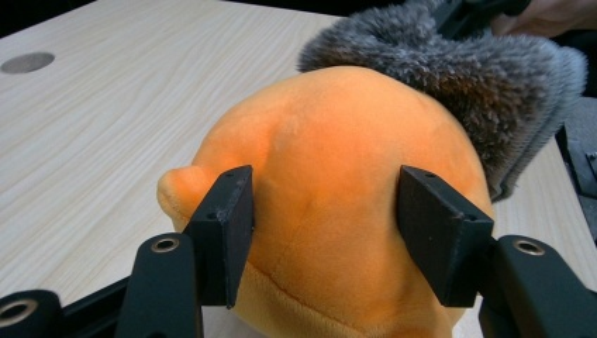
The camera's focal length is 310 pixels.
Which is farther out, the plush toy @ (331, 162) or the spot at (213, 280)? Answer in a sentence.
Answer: The plush toy @ (331, 162) is the more distant one.
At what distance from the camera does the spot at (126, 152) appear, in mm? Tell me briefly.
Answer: Roughly 234 mm from the viewpoint.
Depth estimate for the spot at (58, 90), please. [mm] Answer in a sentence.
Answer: It's roughly 293 mm from the lens.
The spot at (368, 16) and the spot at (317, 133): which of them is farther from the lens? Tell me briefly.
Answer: Farther: the spot at (368, 16)
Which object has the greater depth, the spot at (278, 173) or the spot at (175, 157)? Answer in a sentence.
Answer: The more distant is the spot at (175, 157).
